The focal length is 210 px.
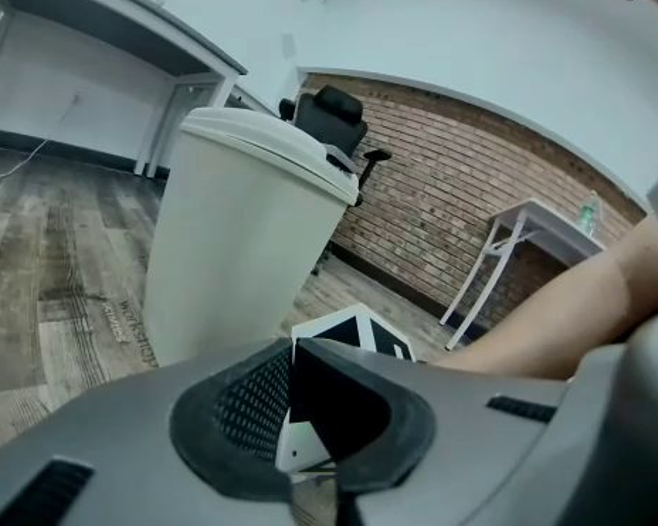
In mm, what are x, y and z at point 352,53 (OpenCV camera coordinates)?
(269, -1689, 1284)

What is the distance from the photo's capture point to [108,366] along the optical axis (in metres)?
0.21

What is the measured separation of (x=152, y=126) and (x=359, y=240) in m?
1.66

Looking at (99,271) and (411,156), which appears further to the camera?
(411,156)

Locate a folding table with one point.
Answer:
(518, 234)

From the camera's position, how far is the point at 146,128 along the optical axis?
91.2 centimetres

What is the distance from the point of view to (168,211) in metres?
0.23

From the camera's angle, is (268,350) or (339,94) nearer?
(268,350)

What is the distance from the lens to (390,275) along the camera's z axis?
1493mm

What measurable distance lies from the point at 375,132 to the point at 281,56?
1.10m

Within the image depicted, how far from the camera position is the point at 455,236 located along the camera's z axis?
1324mm

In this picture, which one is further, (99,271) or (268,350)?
(99,271)

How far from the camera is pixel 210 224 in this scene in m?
0.19

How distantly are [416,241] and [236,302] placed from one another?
4.568ft

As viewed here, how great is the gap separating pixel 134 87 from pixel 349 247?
1826mm

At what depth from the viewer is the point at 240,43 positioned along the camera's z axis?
1.01 meters

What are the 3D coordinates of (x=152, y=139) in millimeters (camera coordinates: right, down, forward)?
(-1145, -798, 968)

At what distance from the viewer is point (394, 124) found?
1.38m

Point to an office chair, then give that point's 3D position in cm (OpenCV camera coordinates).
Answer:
(332, 119), at (5.2, -95.7, 125.9)

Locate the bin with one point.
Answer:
(243, 234)

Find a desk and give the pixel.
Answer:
(81, 7)
